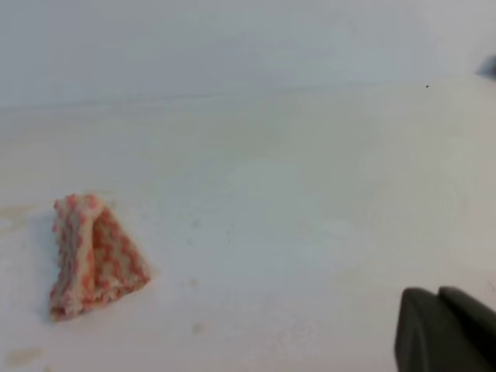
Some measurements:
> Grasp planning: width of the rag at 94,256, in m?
0.065 m
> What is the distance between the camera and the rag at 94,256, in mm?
351 mm
